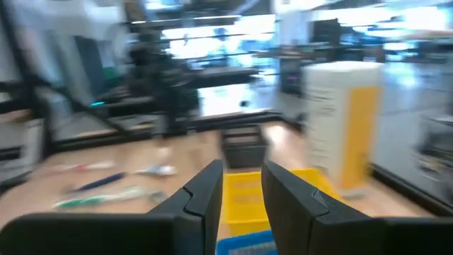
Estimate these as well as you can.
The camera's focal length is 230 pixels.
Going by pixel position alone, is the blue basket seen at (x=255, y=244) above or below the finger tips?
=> below
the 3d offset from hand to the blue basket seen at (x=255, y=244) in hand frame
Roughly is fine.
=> right by 2 cm, down by 15 cm, forward by 9 cm
